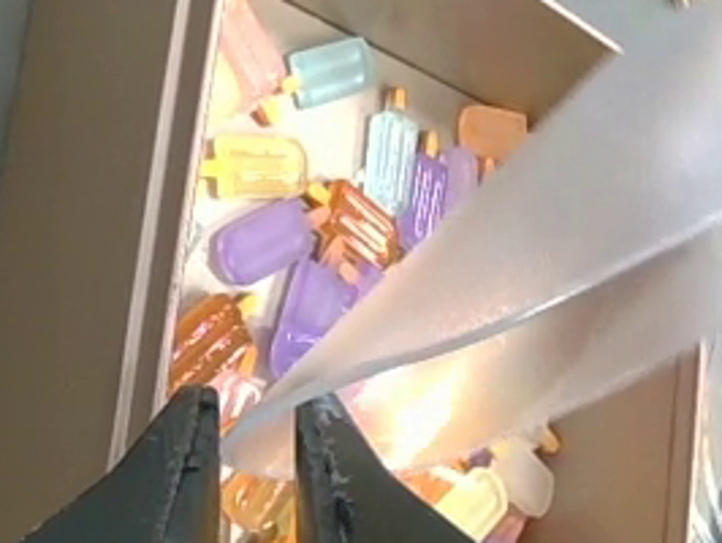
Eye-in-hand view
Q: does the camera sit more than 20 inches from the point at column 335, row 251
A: No
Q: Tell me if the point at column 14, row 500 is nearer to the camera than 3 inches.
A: No
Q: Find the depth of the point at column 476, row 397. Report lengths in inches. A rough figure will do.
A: Approximately 7 inches.
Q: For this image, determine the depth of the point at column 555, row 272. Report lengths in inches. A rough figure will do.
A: About 7 inches from the camera.
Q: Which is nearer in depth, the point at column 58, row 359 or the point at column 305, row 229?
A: The point at column 58, row 359 is nearer the lens.
